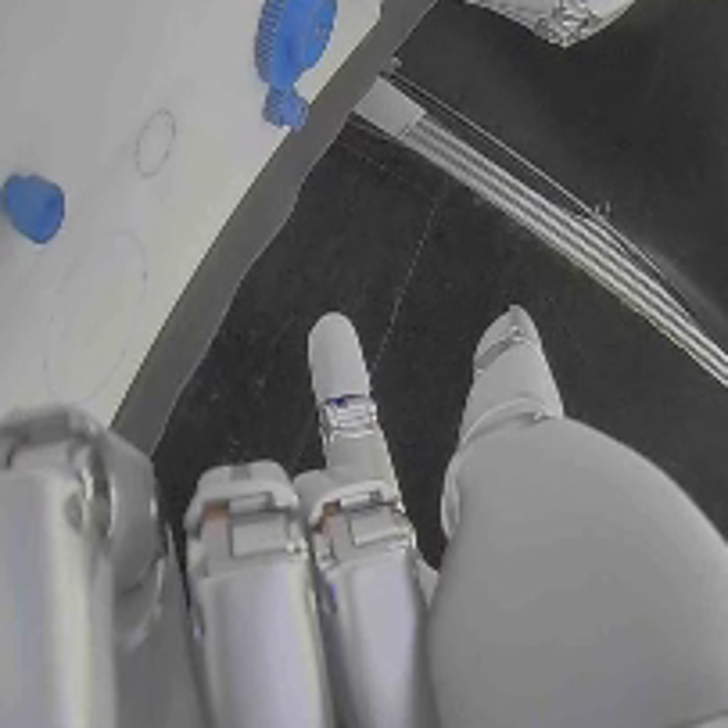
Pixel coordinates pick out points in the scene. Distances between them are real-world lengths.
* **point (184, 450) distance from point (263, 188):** 53cm
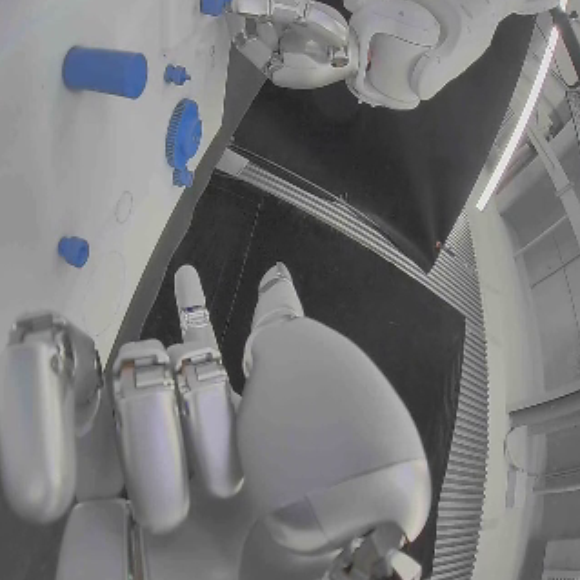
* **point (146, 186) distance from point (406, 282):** 113cm
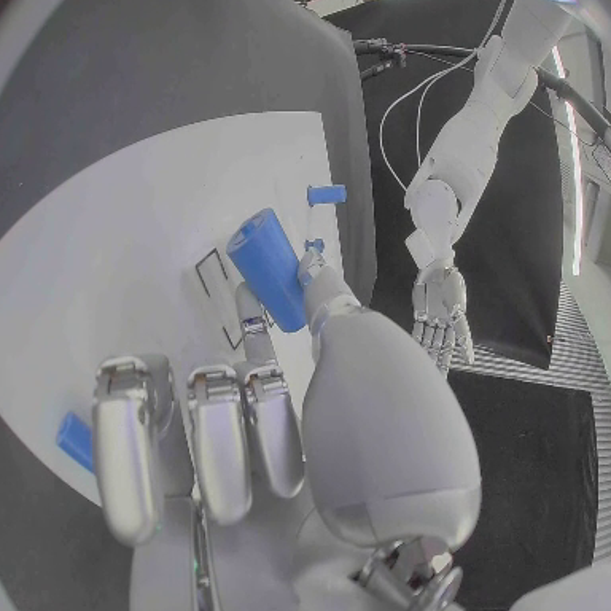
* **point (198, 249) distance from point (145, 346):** 6cm
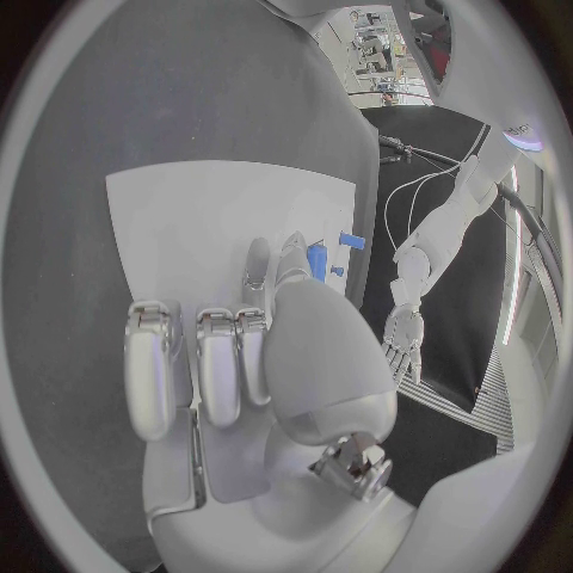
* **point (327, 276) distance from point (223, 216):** 20cm
